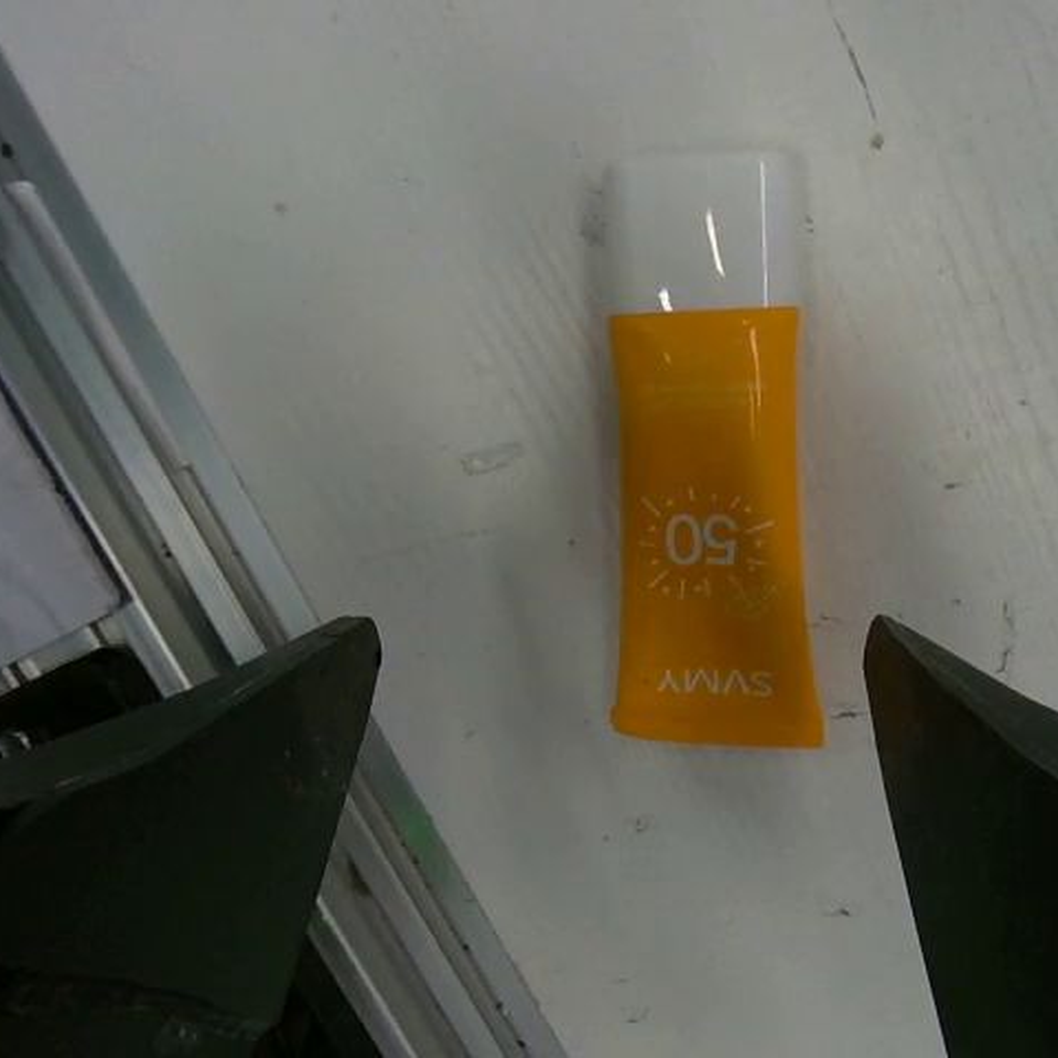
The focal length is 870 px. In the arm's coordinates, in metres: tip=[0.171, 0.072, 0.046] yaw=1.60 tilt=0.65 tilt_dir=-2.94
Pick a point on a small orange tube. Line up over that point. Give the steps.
Small orange tube: at (713, 505)
Where the gripper would land: (640, 594)
Gap right in the image ≈ 0.015 m
Gap up in the image ≈ 0.020 m
Image right, in the arm's axes = (cos(yaw), sin(yaw)) = (cos(1.60), sin(1.60)) = (-0.029, 1.000)
Image up, in the arm's axes = (-sin(yaw), cos(yaw)) = (-1.000, -0.029)
Move = gap right × image right + gap up × image up = 0.015 × (-0.029, 1.000) + 0.020 × (-1.000, -0.029) = (-0.020, 0.014) m
New position = tip + move = (0.171, 0.072) + (-0.020, 0.014) = (0.151, 0.086) m
Distance to move = √((-0.020)² + 0.014²) = 0.024 m
Lined up before moving (within 0.02 m)? 0.024 ≥ 0.02, so no
